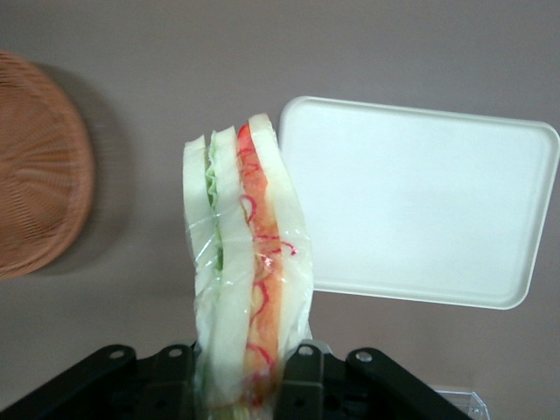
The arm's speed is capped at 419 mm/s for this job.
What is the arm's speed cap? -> 419 mm/s
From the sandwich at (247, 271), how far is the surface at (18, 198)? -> 48.8 centimetres
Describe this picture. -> A black gripper holds a plastic-wrapped sandwich above a grey surface with a white rectangular tray and a round brown woven item.
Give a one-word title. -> Sandwich
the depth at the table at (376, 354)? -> 10.5 centimetres
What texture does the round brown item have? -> Woven, like wicker
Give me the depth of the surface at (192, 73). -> 45.2 centimetres
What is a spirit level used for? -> It checks whether a surface is perfectly horizontal or vertical.
